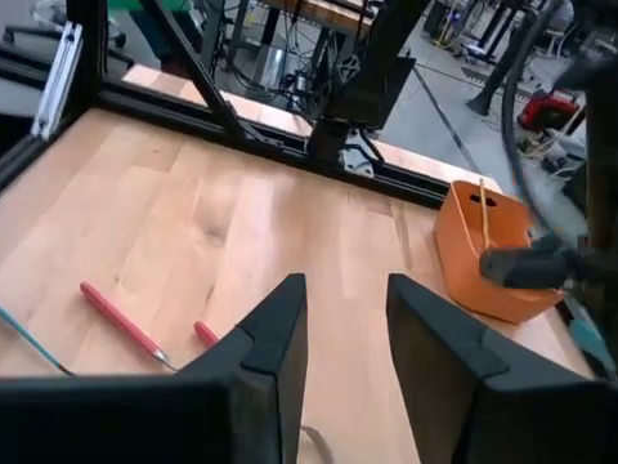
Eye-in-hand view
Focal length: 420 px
> Please identify which of the teal utensil near column 17, row 328 and pixel column 340, row 161 is nearest the camera. Reply in plain English.
Of the teal utensil near column 17, row 328 and pixel column 340, row 161, the shallower in depth is the teal utensil near column 17, row 328.
> Along the viewing direction, how far away is pixel column 175, row 208? Reply in plain English.
The camera sees pixel column 175, row 208 at a depth of 0.496 m.
> In this picture, how far from the camera is pixel column 162, row 196? Reply in plain English.
Pixel column 162, row 196 sits 0.504 m from the camera.
